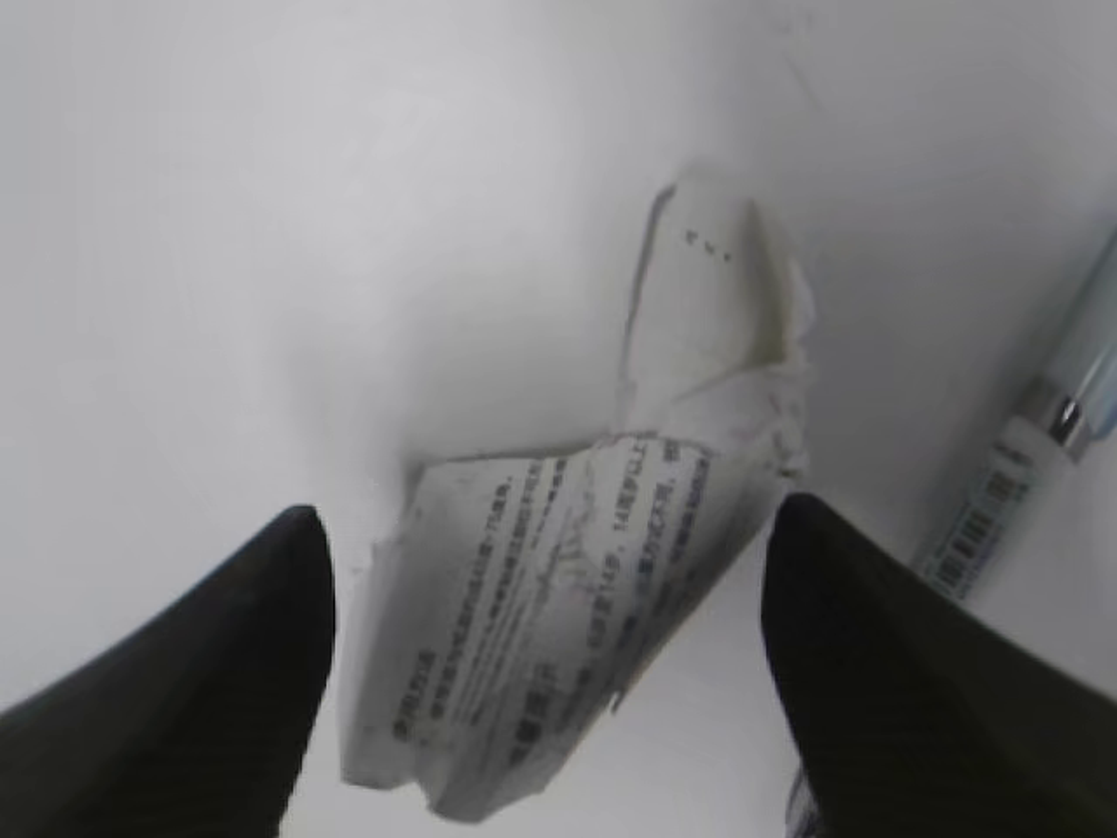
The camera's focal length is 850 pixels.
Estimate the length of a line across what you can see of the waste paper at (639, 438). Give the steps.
True span ≈ 9.7 cm
Opposite edges: (358, 784), (791, 252)
Apparent span = sqrt((791 - 358)^2 + (784 - 252)^2) = 686 px
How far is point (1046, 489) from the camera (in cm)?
12.9
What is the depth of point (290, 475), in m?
0.140
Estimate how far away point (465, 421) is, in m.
0.137
